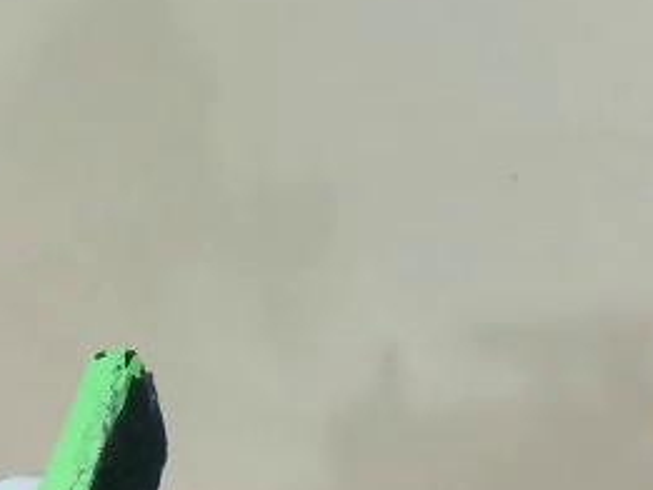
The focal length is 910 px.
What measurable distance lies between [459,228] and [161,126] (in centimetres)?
13.1

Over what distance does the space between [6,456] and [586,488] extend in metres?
0.234

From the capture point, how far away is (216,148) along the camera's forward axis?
0.372 metres

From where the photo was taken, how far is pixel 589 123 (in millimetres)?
359

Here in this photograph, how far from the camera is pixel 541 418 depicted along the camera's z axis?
346 millimetres

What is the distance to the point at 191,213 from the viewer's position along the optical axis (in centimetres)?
36.9

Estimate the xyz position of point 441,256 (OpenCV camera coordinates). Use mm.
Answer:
(45, 5, 357)

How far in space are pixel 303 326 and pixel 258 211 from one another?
0.164 ft

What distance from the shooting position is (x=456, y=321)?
1.163 ft

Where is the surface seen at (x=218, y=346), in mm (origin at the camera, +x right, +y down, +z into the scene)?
(-43, 41, 361)

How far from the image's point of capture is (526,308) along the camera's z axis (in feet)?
1.157

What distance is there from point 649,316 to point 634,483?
0.067m

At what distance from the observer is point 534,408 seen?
34.7 cm

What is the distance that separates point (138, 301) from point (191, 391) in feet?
0.139

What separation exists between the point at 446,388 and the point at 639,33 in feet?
0.552

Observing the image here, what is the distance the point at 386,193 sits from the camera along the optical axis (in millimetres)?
363

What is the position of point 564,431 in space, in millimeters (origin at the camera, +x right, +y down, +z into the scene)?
(92, 74, 345)

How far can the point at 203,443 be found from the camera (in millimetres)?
355
